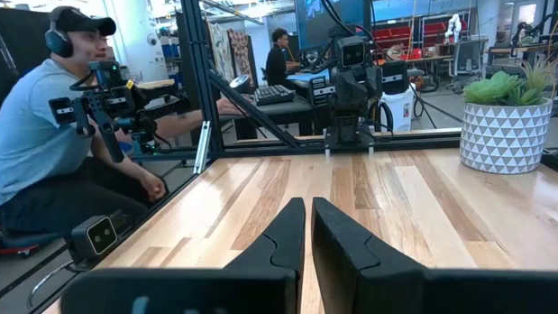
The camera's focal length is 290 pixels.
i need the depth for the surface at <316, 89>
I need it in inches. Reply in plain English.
The camera sees the surface at <316, 89> at a depth of 22.8 in.
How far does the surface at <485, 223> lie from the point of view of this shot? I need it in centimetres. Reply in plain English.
The surface at <485, 223> lies at roughly 40.1 cm from the camera.
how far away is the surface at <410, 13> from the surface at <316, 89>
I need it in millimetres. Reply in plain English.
Straight-line distance, the surface at <316, 89> to the surface at <410, 13>: 4567 mm.
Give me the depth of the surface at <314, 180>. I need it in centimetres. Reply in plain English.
The distance from the camera to the surface at <314, 180> is 60.9 cm.
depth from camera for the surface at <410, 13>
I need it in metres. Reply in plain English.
The estimated depth of the surface at <410, 13> from the camera is 4.268 m.
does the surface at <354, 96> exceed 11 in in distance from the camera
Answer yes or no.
yes
